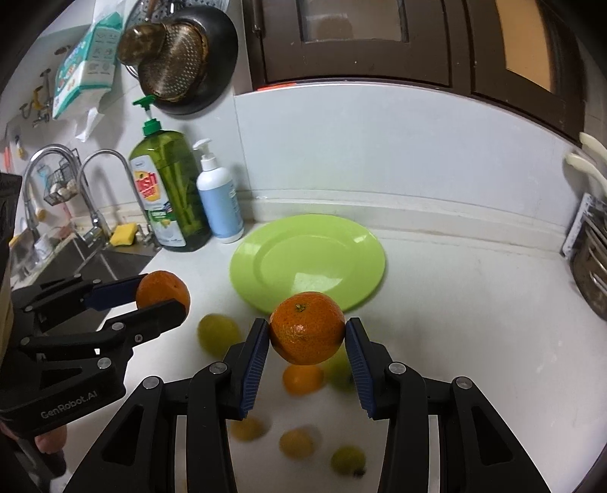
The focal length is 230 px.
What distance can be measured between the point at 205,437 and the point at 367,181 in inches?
15.61

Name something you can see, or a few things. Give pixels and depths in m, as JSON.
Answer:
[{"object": "plate", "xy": [308, 261], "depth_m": 0.346}, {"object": "yellow-green fruit", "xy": [219, 334], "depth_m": 0.217}]

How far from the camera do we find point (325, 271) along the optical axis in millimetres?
328

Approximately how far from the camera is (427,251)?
350 millimetres

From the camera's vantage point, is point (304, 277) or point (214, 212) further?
point (214, 212)

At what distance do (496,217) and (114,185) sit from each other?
0.965m

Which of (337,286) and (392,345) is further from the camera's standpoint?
(337,286)

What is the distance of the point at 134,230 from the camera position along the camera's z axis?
494mm

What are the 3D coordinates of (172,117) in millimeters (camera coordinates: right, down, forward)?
(-268, -287, 345)

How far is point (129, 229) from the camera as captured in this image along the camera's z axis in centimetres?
48.9

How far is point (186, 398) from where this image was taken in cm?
6.5

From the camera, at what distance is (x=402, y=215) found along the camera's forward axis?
0.380 meters

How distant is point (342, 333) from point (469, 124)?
1.222ft

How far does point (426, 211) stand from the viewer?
362mm

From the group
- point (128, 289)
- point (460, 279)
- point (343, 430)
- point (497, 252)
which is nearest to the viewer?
point (128, 289)

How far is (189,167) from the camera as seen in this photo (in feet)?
1.107

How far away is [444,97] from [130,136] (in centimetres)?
64.9

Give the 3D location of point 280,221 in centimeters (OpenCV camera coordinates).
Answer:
(-4.7, -6.9, 41.0)
